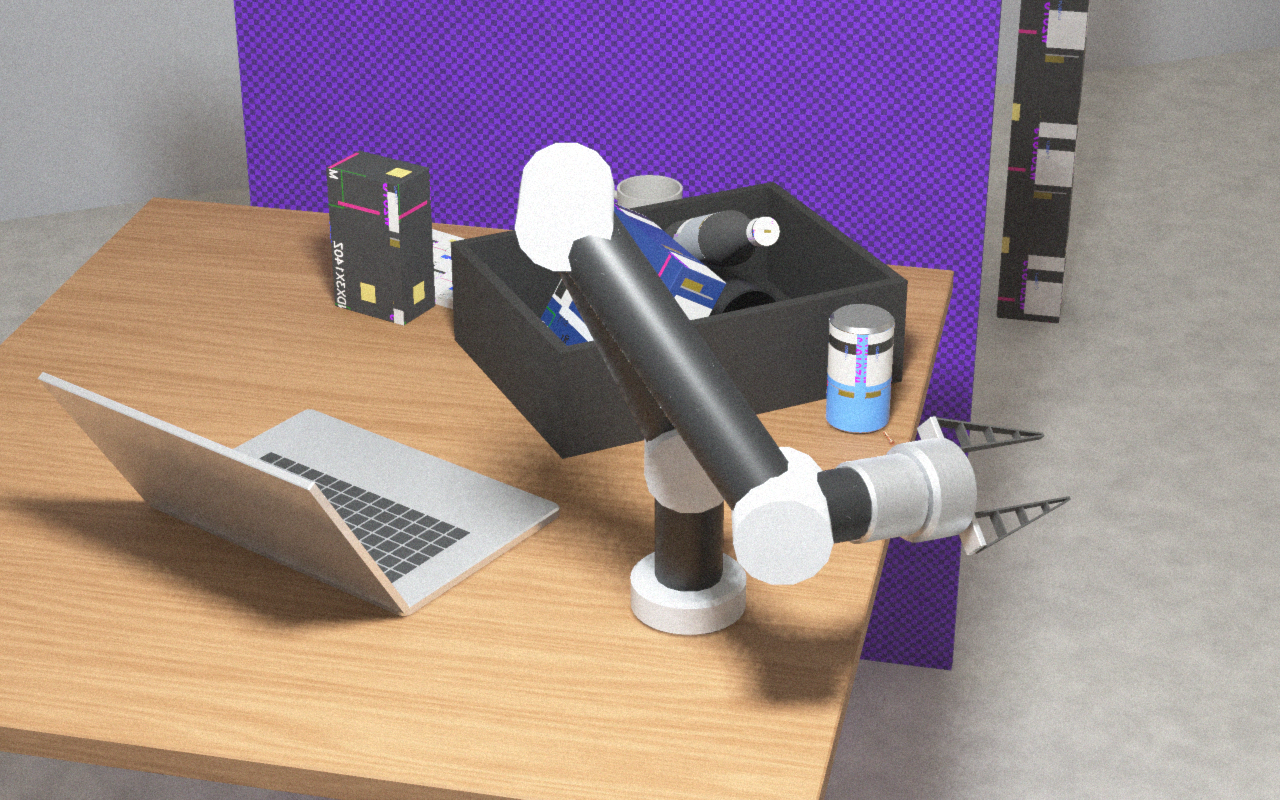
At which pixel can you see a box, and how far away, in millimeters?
(381,237), 2639 millimeters

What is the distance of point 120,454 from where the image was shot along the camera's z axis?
2221 millimetres

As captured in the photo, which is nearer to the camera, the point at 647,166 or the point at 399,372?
the point at 399,372

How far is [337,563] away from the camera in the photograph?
2121 millimetres

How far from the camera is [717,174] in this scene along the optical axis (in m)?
3.191

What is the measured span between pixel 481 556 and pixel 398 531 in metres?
0.093

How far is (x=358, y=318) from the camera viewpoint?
269.4cm

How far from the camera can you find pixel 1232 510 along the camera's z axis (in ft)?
12.731

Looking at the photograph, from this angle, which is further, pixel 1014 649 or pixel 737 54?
pixel 1014 649

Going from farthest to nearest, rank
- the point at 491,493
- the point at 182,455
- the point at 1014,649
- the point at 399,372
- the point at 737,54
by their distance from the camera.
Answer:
the point at 1014,649 → the point at 737,54 → the point at 399,372 → the point at 491,493 → the point at 182,455

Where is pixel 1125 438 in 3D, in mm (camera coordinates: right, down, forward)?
(840, 67, 4097)

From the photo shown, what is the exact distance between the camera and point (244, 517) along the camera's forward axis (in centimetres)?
216.5

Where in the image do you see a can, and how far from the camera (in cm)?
[859, 368], 241.0 cm

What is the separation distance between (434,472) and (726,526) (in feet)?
0.985

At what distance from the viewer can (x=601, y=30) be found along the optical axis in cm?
313.3

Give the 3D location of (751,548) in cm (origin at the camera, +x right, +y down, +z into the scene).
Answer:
(9.0, 11.9, 190.2)

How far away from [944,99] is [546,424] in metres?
0.910

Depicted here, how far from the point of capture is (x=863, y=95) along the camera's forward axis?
3.094 metres

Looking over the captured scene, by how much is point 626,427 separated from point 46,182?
2.824 metres
